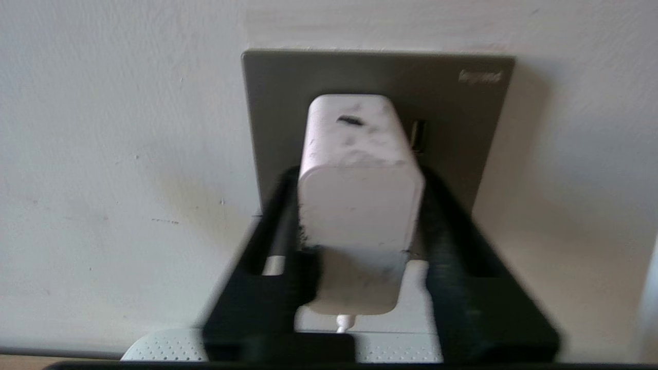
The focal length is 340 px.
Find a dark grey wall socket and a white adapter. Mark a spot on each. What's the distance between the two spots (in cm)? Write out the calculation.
Dark grey wall socket: at (444, 88), depth ≈ 11.8 cm
White adapter: at (362, 180), depth ≈ 8.6 cm
Gap across the image ≈ 4.7 cm
Depth gap = 11.8 - 8.6 = 3.2 cm
Distance = sqrt(gap across the image^2 + depth gap^2) = sqrt(4.7^2 + 3.2^2) = 5.7 cm
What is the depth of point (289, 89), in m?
0.122
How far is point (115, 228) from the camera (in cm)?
17.9
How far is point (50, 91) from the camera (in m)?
0.141
